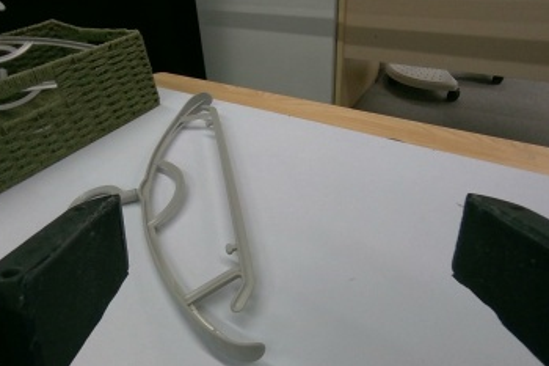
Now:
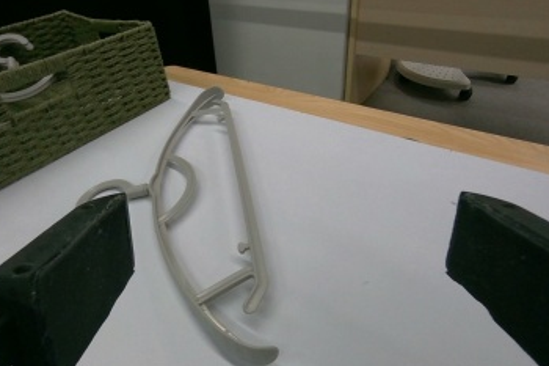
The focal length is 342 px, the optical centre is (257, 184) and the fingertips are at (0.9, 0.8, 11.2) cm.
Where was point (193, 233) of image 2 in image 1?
[182, 236]
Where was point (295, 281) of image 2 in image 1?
[284, 281]
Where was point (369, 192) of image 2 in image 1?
[355, 192]
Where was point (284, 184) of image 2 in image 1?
[272, 186]
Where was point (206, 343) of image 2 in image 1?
[195, 342]
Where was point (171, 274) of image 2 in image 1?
[160, 276]
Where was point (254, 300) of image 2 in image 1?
[242, 299]
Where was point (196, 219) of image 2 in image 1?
[185, 222]
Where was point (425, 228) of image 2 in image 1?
[410, 227]
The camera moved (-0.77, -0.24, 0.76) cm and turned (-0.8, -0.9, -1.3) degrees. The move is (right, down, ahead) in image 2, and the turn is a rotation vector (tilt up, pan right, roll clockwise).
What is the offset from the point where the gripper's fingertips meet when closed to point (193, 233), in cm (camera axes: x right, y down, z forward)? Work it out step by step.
Match in image 1: (182, 236)
Lens distortion: small
Corrected for the turn = (182, 236) rotated by (0.8, 0.9, 1.3) degrees = (187, 229)
Disparity in x = 187 - 193 = -6 px, too small to triangulate
Depth: about 32.3 cm
Right of the camera = (x - centre x) * depth / focal length = (193 - 257) * 32.3 / 342 = -6.0 cm
Down from the camera = (y - centre y) * depth / focal length = (233 - 184) * 32.3 / 342 = 4.6 cm
Offset = (right, down, depth) - fingertips = (-6.0, 4.6, 32.3) - (0.9, 0.8, 11.2) = (-6.9, 3.8, 21.1) cm
Between the fingers? no
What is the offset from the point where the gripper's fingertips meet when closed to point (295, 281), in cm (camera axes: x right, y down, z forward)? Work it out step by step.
Match in image 1: (284, 281)
Lens distortion: small
Corrected for the turn = (284, 281) rotated by (0.8, 0.9, 1.3) degrees = (287, 277)
Disparity in x = 287 - 295 = -8 px, too small to triangulate
Depth: about 27.3 cm
Right of the camera = (x - centre x) * depth / focal length = (295 - 257) * 27.3 / 342 = 3.0 cm
Down from the camera = (y - centre y) * depth / focal length = (281 - 184) * 27.3 / 342 = 7.7 cm
Offset = (right, down, depth) - fingertips = (3.0, 7.7, 27.3) - (0.9, 0.8, 11.2) = (2.1, 6.9, 16.1) cm
Between the fingers? no
